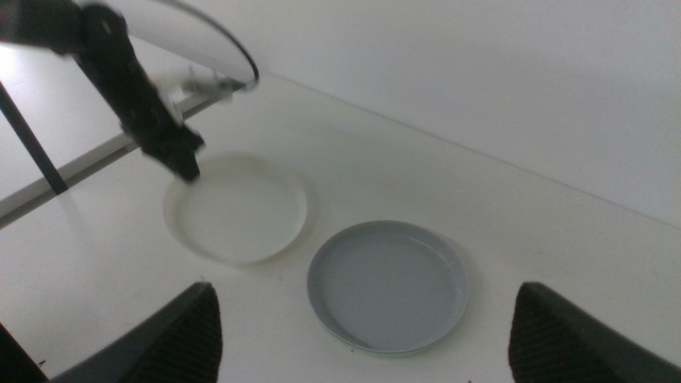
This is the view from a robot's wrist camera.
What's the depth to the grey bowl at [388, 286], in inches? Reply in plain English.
The z-distance from the camera to the grey bowl at [388, 286] is 22.2 in.
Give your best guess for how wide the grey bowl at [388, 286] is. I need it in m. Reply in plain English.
The real-world width of the grey bowl at [388, 286] is close to 0.184 m.
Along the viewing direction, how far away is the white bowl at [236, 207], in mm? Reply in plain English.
Looking through the camera, the white bowl at [236, 207] is about 673 mm away.
